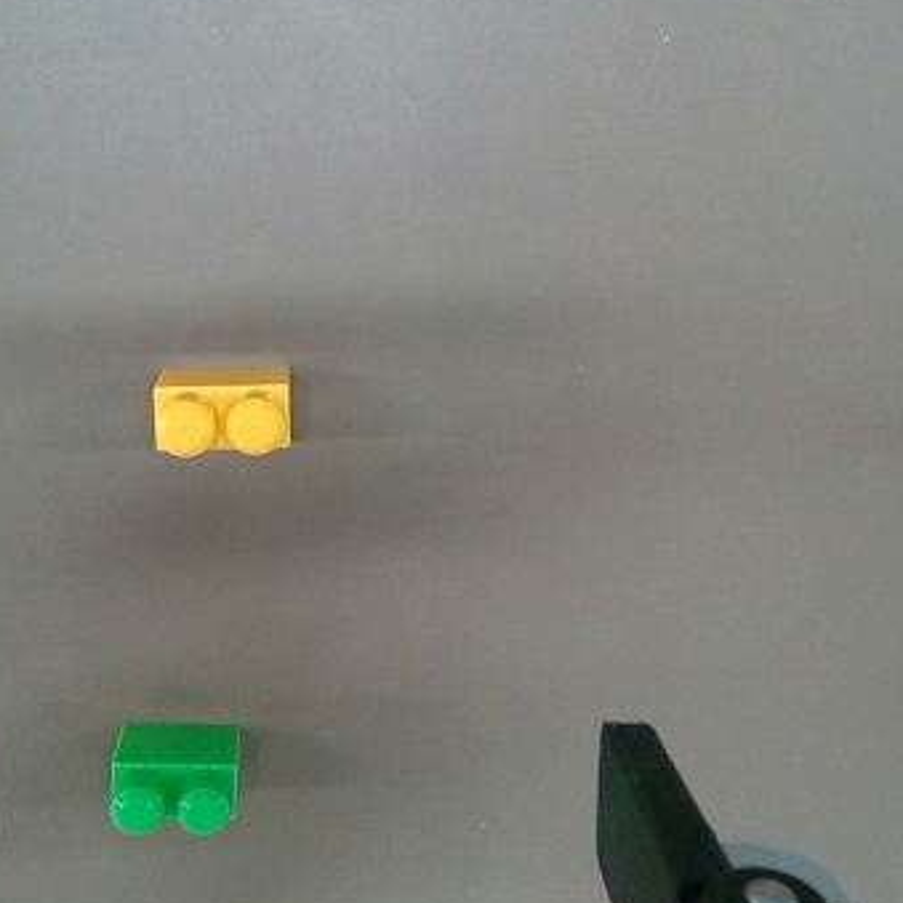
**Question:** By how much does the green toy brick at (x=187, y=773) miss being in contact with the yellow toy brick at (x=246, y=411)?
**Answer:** 16.4 cm

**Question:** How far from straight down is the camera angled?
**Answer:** 21°

